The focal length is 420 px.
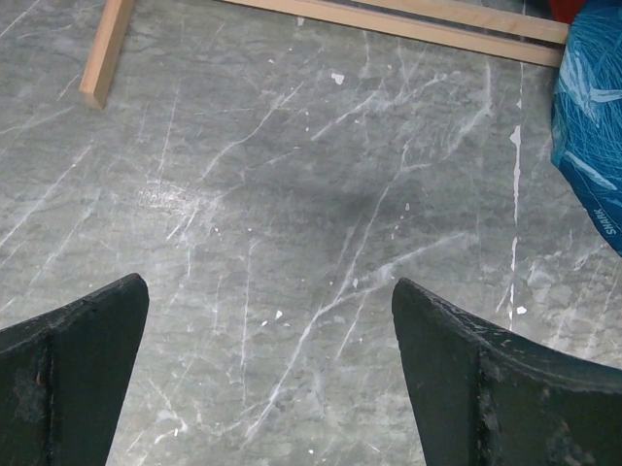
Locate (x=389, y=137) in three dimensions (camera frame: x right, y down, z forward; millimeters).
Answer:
(70, -86, 383)

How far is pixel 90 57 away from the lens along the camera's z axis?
32.8 cm

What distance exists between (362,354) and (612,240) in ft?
0.84

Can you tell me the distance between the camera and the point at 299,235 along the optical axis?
34.5 cm

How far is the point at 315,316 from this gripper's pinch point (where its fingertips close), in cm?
18.9

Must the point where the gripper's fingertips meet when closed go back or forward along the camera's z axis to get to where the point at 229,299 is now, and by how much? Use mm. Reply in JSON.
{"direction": "forward", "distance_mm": 173}

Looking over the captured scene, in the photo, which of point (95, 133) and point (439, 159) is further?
point (439, 159)

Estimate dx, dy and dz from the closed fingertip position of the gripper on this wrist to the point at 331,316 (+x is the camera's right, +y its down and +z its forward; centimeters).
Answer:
(3.1, 4.7, 18.4)

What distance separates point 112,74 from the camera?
0.35 meters

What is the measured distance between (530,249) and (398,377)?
0.542ft

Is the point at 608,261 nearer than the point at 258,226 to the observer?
No

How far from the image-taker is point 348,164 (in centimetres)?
36.9

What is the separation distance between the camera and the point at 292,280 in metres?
0.33

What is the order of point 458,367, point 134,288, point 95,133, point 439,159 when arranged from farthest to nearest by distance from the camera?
point 439,159
point 95,133
point 134,288
point 458,367

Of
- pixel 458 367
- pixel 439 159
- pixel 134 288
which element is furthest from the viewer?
pixel 439 159

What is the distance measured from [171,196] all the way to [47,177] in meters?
0.10

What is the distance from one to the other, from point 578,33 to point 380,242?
258 millimetres

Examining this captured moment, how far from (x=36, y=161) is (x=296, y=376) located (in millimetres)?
268

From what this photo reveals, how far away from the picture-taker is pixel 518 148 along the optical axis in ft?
1.33

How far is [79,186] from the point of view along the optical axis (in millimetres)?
323

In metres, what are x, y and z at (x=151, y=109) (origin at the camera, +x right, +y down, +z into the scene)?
(-0.137, -0.106, 0.351)

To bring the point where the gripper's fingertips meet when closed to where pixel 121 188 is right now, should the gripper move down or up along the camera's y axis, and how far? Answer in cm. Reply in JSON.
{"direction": "up", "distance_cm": 5.4}

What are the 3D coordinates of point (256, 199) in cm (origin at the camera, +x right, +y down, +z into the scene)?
(-4.6, -2.8, 34.6)

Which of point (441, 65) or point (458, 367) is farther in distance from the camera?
point (441, 65)

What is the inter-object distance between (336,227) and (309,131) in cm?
9.0

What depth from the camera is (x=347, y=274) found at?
1.128ft

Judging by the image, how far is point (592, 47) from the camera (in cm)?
38.0
